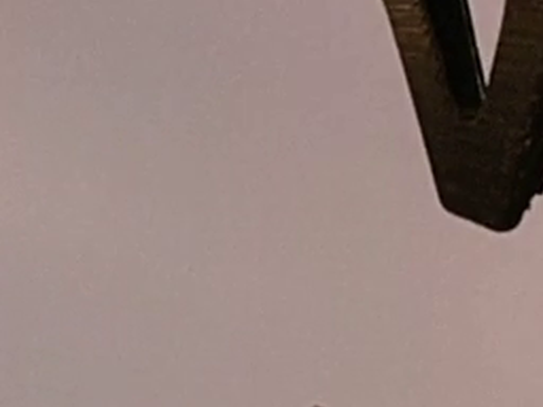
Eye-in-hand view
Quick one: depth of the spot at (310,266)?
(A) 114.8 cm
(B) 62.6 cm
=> (B) 62.6 cm
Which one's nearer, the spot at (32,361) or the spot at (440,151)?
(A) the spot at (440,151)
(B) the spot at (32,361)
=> (A) the spot at (440,151)
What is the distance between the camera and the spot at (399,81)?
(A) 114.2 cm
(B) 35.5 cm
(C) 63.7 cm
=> (C) 63.7 cm
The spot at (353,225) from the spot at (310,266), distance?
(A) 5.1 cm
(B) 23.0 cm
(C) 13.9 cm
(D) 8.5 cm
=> (A) 5.1 cm
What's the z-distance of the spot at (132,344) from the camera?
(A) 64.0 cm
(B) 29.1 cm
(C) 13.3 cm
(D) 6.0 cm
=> (A) 64.0 cm
